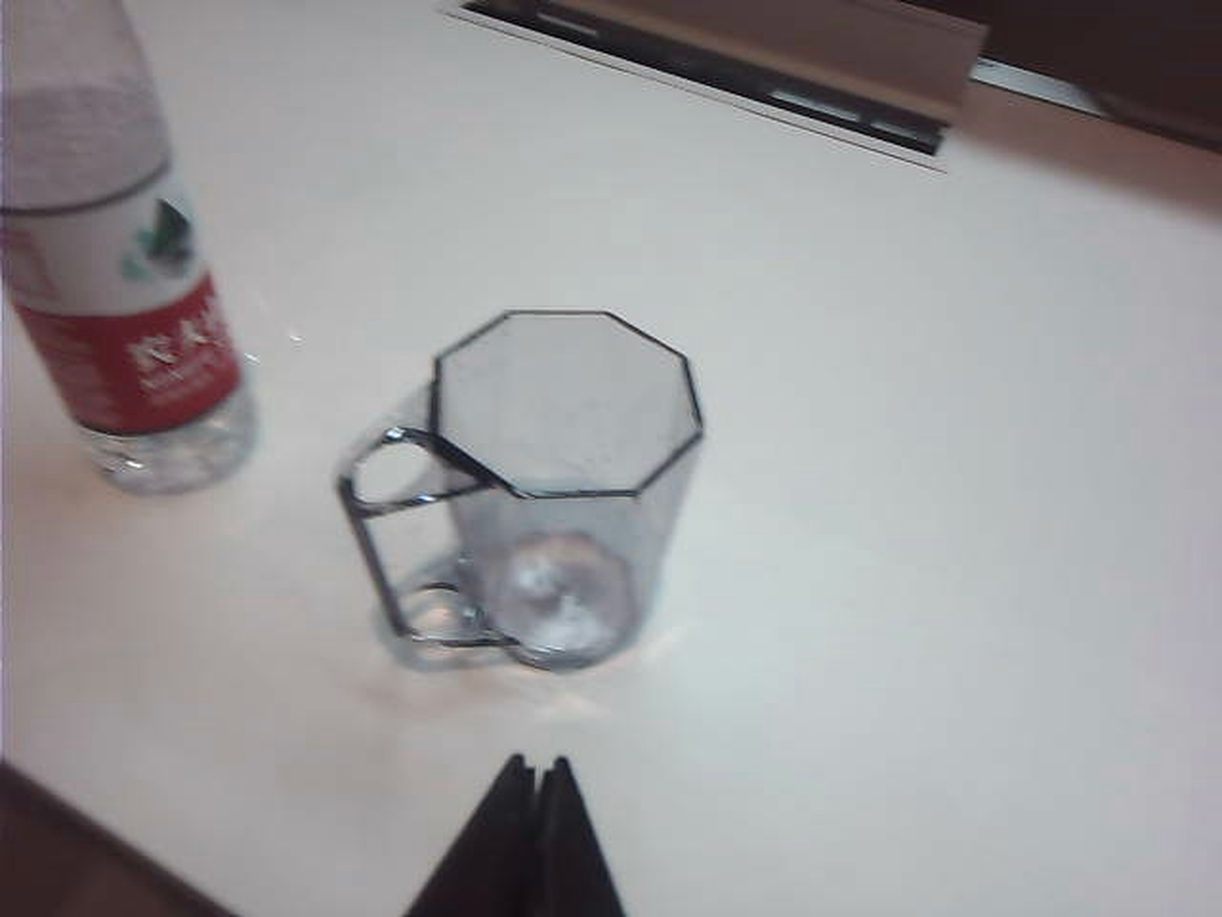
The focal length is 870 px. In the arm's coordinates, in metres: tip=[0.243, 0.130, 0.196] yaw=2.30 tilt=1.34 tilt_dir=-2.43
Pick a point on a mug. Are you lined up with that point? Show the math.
Mug: pixel (558, 425)
Going straight down, the gripper lands: below the picture
Offset right in the picture ≈ -0.005 m
Offset up in the picture ≈ 0.173 m
Picture right, in the arm's axes = (cos(yaw), sin(yaw)) = (cos(2.30), sin(2.30)) = (-0.666, 0.746)
Picture up, in the arm's axes = (-sin(yaw), cos(yaw)) = (-0.746, -0.666)
Move = offset right · picture right + offset up · picture up = -0.005 · (-0.666, 0.746) + 0.173 · (-0.746, -0.666) = (-0.126, -0.119) m
Target = tip + move = (0.243, 0.130) + (-0.126, -0.119) = (0.117, 0.011) m
Length of the move = √((-0.126)² + (-0.119)²) = 0.173 m
Lined up (within 0.02 m)? 0.173 ≥ 0.02, so no
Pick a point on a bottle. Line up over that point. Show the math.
Bottle: pixel (107, 281)
Going straight down, the gripper lands: below the picture
Offset right in the picture ≈ -0.146 m
Offset up in the picture ≈ 0.182 m
Picture right, in the arm's axes = (cos(yaw), sin(yaw)) = (cos(2.30), sin(2.30)) = (-0.666, 0.746)
Picture up, in the arm's axes = (-sin(yaw), cos(yaw)) = (-0.746, -0.666)
Move = offset right · picture right + offset up · picture up = -0.146 · (-0.666, 0.746) + 0.182 · (-0.746, -0.666) = (-0.039, -0.230) m
Target = tip + move = (0.243, 0.130) + (-0.039, -0.230) = (0.204, -0.100) m
Length of the move = √((-0.039)² + (-0.230)²) = 0.233 m
Already lined up (within 0.02 m)? 0.233 ≥ 0.02, so no
